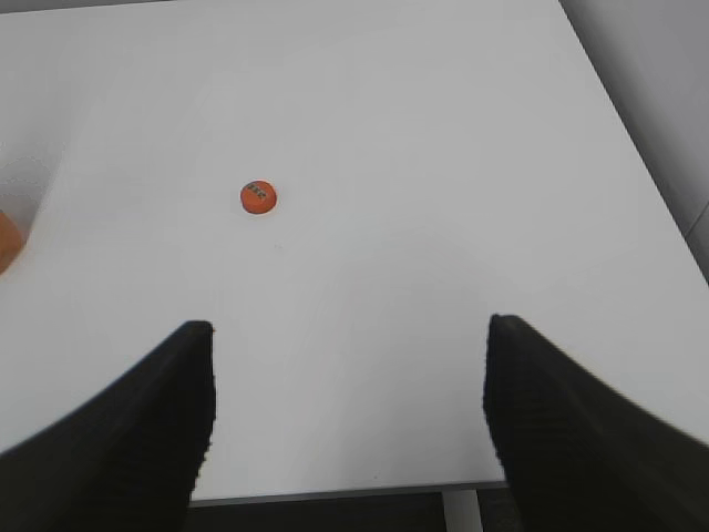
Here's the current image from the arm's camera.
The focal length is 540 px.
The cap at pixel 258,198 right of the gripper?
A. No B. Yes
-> A. No
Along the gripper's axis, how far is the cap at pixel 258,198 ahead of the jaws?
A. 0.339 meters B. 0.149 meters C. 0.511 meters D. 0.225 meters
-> A. 0.339 meters
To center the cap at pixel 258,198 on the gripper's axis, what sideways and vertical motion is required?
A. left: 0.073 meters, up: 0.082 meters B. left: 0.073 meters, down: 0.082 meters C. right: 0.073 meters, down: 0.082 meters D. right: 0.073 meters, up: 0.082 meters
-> B. left: 0.073 meters, down: 0.082 meters
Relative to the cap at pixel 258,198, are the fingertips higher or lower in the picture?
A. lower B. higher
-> A. lower
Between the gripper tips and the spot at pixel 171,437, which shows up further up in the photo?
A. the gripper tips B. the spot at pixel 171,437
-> A. the gripper tips
